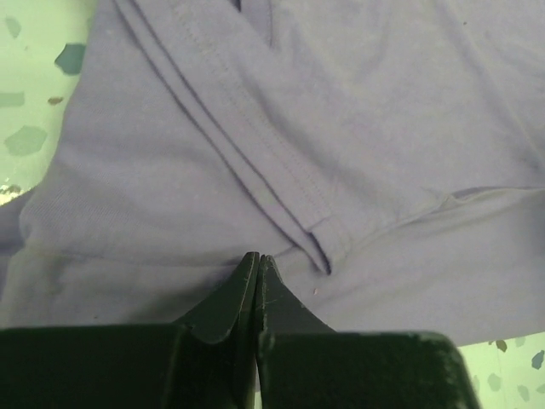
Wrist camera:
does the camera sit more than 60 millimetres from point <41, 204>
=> yes
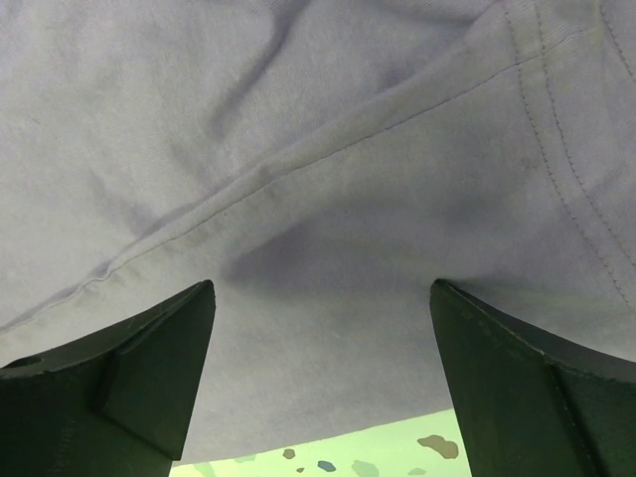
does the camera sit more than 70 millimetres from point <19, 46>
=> yes
